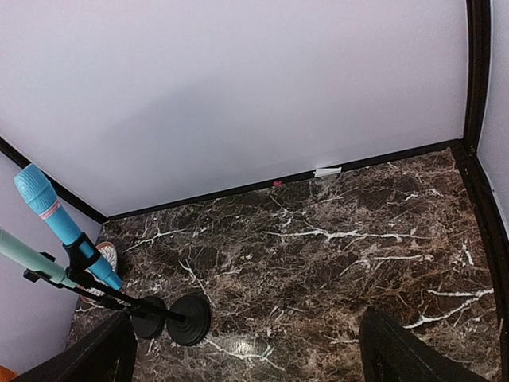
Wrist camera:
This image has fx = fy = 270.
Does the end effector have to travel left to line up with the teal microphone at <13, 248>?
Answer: yes
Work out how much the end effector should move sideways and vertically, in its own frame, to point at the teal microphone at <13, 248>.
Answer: left 35.3 cm, down 11.9 cm
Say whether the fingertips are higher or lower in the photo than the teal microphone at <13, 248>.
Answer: lower
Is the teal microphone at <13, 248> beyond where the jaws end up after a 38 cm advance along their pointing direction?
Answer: no
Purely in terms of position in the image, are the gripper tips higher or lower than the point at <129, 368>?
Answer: higher
